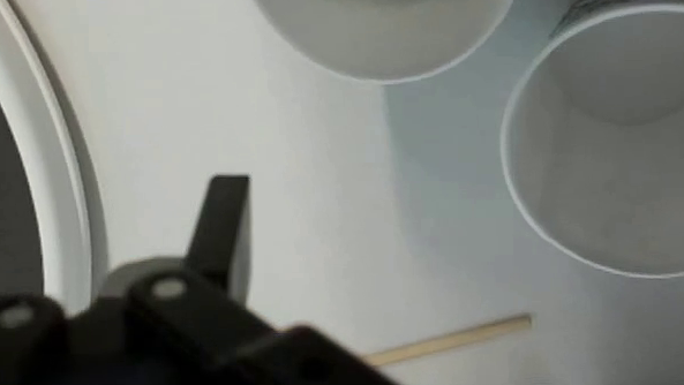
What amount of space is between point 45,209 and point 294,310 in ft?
0.449

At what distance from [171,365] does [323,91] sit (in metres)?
0.295

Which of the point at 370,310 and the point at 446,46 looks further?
the point at 370,310

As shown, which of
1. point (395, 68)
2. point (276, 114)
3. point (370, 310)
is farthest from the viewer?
point (370, 310)

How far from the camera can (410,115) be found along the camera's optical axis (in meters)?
0.388

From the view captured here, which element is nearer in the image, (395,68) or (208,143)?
(395,68)

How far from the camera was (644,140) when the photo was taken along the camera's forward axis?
1.175ft

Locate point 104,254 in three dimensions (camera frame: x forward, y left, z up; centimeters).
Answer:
(46.3, 13.0, -3.3)

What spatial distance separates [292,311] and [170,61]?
145 mm

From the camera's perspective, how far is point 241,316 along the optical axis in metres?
0.110

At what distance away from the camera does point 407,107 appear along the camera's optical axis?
387mm

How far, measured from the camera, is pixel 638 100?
35.9cm

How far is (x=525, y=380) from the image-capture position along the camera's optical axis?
0.432 m

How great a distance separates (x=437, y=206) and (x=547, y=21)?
10.2cm

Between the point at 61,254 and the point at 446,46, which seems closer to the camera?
the point at 446,46

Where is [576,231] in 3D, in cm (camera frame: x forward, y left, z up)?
(28.3, -7.7, -1.2)

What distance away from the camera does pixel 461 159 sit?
1.283ft

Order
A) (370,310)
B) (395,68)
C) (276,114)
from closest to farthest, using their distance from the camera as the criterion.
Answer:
1. (395,68)
2. (276,114)
3. (370,310)

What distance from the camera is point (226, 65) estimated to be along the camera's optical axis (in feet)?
1.312

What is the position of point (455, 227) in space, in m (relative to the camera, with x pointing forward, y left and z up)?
(0.406, -0.053, -0.016)

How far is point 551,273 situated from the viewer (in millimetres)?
405

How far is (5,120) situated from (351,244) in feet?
0.595

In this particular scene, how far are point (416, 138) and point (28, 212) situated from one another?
0.660 ft
